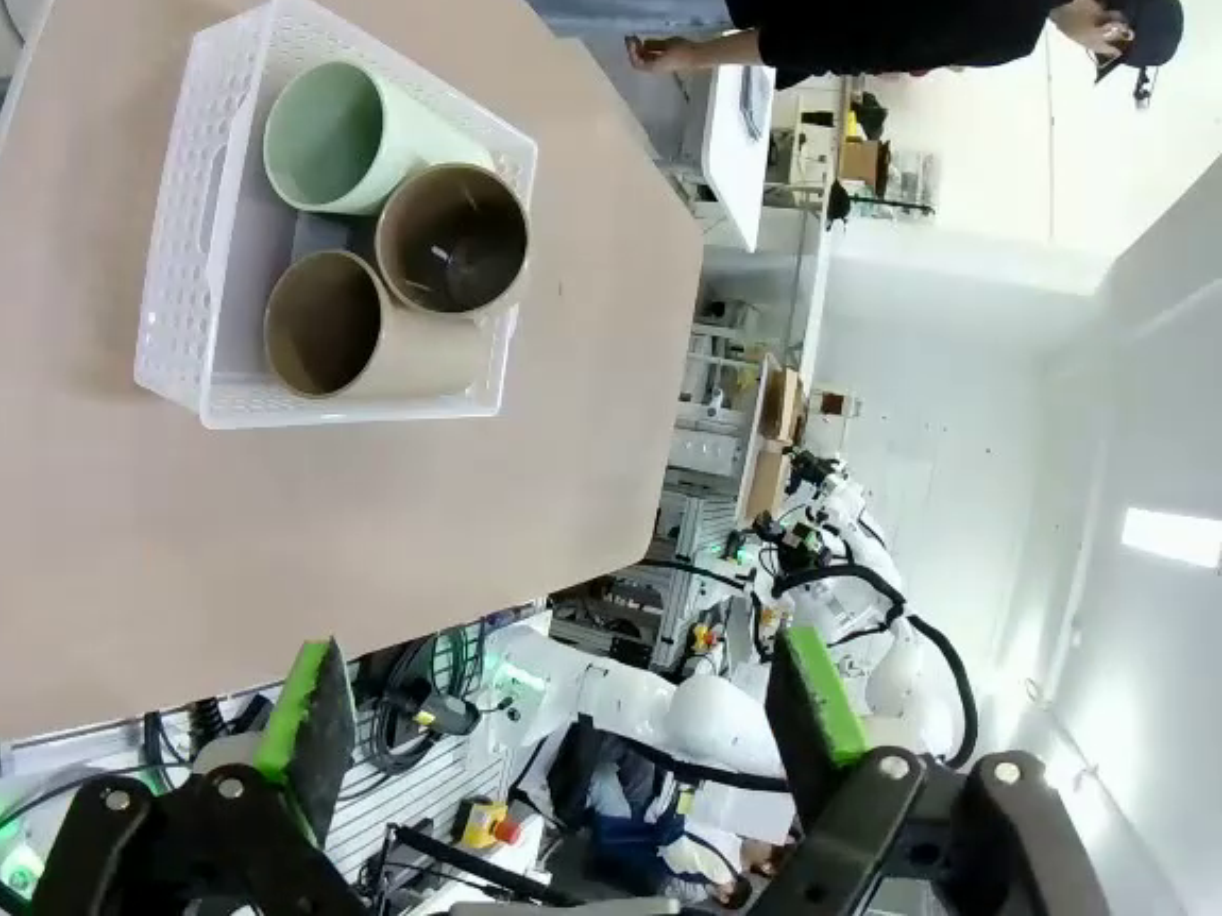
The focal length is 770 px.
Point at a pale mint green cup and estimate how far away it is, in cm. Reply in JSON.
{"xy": [345, 134], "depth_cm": 42.5}
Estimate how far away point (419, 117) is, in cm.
41.0
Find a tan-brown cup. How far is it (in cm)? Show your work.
Pixel: (449, 245)
Endpoints: (375, 240), (528, 240)
Size in the image = 528 − 375 = 153 px
True size ≈ 8.6 cm
Depth = focal length × true size / size in the image = 770 × 8.6 / 153 = 43.3 cm
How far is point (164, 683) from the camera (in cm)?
41.2
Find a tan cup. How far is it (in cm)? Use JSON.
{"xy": [336, 336], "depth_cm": 46.0}
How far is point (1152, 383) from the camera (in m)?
3.080
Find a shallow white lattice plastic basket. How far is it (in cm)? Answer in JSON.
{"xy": [224, 236], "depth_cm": 32.7}
